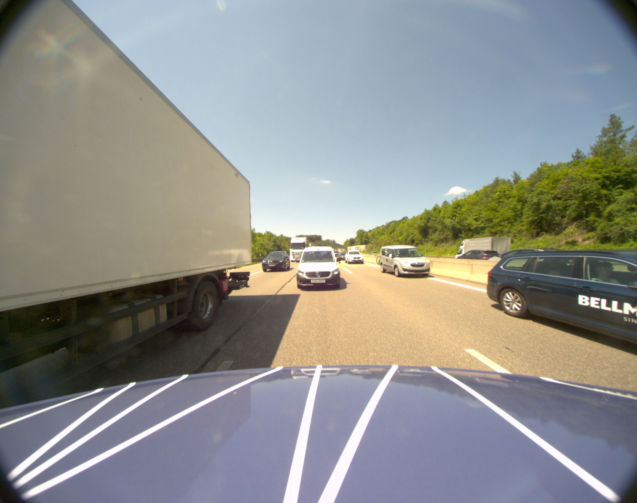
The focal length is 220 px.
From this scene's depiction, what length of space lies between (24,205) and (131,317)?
164 centimetres

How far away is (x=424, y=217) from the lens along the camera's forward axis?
75.4m

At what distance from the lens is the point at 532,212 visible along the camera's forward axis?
37.2 metres

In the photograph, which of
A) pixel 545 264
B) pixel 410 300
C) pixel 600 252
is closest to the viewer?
pixel 545 264

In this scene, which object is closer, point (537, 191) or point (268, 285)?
point (268, 285)

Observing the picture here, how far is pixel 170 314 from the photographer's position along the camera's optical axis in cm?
384

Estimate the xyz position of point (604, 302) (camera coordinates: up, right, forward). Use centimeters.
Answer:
(-71, 419, 329)

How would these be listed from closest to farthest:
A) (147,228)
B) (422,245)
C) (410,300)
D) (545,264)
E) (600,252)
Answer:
(147,228), (545,264), (410,300), (600,252), (422,245)

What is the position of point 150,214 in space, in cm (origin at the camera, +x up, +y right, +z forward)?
(54, -232, 307)

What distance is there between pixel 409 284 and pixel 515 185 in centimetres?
5693

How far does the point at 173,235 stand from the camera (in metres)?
3.54

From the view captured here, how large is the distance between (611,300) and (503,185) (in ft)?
198

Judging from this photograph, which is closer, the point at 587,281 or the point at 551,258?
the point at 587,281

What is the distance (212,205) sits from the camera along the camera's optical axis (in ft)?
16.0

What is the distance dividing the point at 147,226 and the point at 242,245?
12.4 ft

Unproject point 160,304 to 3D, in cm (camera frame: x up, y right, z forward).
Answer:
(-88, -279, 393)

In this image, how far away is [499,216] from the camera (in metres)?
45.2

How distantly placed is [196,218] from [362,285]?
8155mm

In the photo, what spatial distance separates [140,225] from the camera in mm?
2874

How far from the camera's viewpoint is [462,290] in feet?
29.0

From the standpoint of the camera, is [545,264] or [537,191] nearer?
[545,264]

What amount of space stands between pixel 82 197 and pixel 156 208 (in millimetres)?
1007

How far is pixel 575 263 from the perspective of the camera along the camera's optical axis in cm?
378
